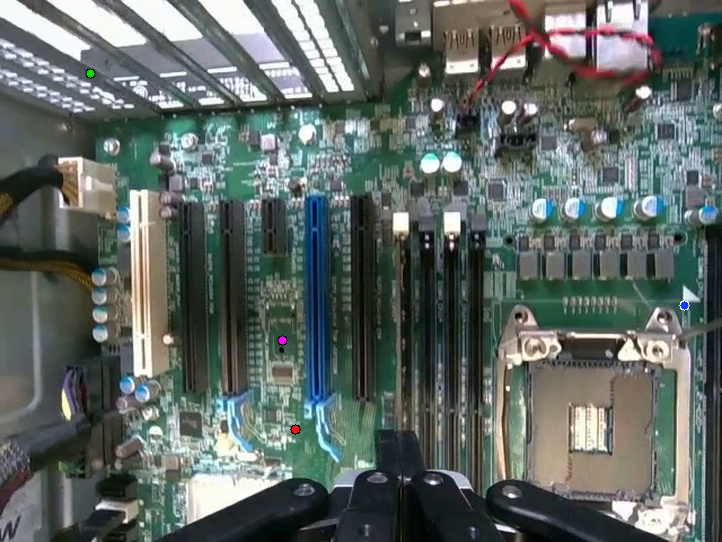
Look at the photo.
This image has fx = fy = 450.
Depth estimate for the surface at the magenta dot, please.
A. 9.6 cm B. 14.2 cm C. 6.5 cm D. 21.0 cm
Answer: D. 21.0 cm
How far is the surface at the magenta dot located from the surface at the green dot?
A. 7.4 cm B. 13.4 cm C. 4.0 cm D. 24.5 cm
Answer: B. 13.4 cm
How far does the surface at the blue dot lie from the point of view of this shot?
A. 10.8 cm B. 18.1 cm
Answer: B. 18.1 cm
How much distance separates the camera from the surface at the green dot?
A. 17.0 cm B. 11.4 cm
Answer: A. 17.0 cm
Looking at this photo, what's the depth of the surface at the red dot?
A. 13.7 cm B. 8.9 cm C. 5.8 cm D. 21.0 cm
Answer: D. 21.0 cm
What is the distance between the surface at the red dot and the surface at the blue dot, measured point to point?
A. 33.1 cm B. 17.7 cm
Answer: B. 17.7 cm
